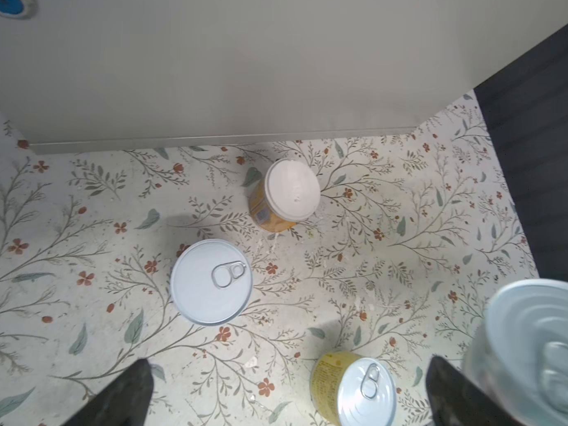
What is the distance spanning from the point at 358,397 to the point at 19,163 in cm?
40.5

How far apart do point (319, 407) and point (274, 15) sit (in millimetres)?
357

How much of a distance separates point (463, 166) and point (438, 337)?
0.313m

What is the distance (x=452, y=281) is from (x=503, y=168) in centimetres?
36.6

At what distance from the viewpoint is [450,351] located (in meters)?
0.416

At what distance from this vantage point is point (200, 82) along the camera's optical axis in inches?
9.69

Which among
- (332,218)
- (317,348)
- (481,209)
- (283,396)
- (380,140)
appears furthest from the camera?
(481,209)

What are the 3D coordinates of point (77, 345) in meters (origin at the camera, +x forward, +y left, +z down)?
(0.259, 0.191, 0.115)

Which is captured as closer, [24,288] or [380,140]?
[24,288]

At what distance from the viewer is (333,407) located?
28.0 cm

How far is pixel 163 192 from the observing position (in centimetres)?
32.0

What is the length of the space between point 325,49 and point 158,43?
13.6 centimetres

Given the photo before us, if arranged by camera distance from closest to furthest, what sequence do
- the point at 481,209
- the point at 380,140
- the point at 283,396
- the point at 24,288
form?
the point at 24,288 → the point at 283,396 → the point at 380,140 → the point at 481,209

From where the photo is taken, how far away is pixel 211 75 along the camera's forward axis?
0.241 meters

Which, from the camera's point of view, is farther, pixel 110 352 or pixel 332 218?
pixel 332 218

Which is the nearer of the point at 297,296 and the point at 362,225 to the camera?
the point at 297,296

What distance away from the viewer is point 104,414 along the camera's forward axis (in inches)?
2.78

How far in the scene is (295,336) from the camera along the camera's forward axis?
33.7 cm

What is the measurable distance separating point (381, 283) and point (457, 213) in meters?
0.221

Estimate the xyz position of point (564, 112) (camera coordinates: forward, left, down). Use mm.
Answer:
(538, -553, -186)

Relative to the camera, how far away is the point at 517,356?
5.33 inches

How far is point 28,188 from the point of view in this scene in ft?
0.900

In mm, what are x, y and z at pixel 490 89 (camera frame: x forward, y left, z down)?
(655, -491, -275)
